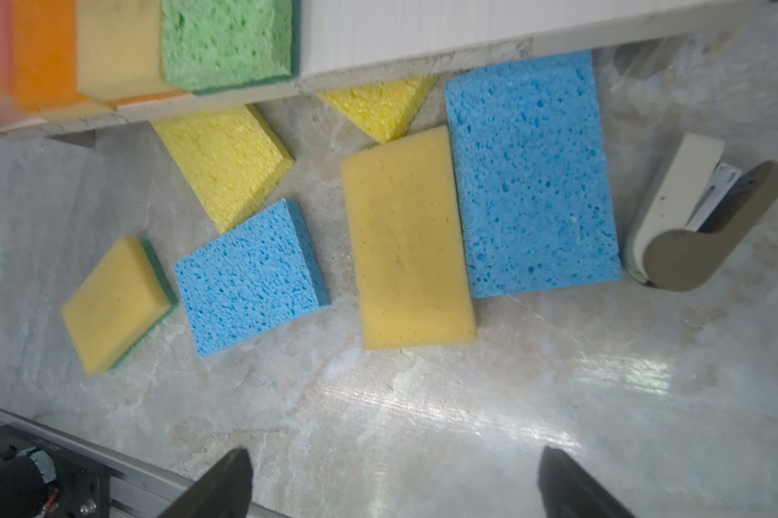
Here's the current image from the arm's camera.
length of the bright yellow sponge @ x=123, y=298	11 cm
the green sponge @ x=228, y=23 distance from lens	16 cm
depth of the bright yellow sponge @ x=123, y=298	29 cm
